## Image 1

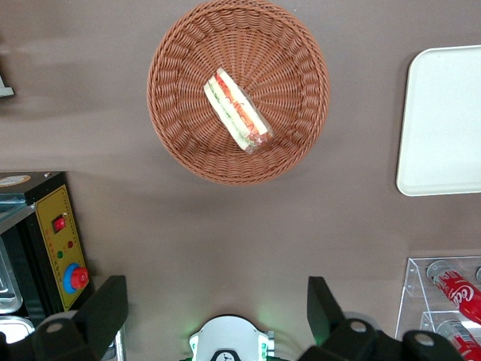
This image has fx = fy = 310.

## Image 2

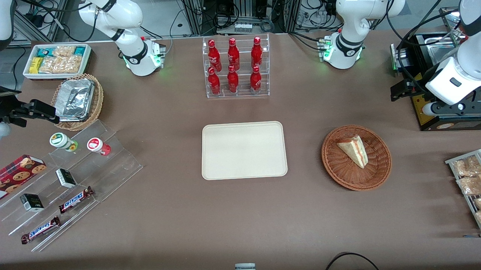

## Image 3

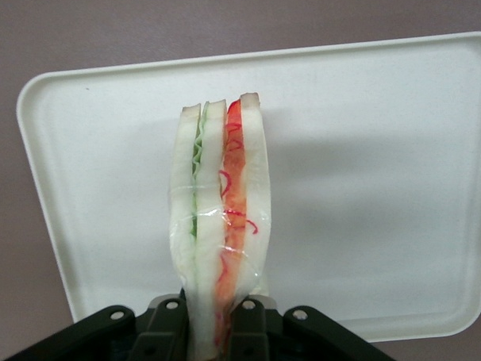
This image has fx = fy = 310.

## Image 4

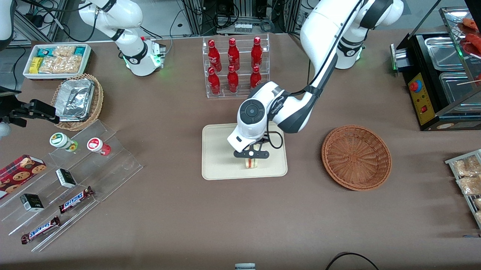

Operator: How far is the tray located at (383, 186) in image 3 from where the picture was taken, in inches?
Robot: 10.2 inches.
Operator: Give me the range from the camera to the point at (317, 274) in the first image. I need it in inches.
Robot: 26.5 inches.
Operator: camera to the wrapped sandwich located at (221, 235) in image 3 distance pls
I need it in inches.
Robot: 5.1 inches.
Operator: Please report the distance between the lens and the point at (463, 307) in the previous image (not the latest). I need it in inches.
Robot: 11.4 inches.
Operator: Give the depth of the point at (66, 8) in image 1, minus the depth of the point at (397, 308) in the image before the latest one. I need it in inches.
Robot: 8.4 inches.
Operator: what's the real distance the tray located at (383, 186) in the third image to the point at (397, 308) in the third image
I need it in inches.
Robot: 4.9 inches.
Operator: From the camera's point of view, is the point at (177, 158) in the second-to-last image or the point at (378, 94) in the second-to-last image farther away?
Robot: The point at (378, 94) in the second-to-last image.
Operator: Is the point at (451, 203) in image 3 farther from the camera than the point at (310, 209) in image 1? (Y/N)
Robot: N.
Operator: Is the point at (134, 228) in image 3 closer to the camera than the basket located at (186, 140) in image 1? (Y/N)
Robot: Y.
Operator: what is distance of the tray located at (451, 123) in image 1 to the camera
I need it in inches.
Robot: 21.7 inches.
